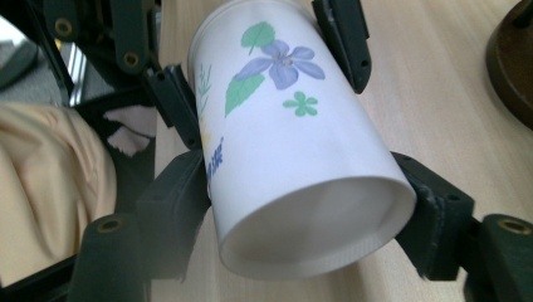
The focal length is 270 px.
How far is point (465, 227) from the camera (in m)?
0.06
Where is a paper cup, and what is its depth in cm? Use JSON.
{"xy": [313, 195], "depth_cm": 5.5}
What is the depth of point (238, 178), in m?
0.07
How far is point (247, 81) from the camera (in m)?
0.08
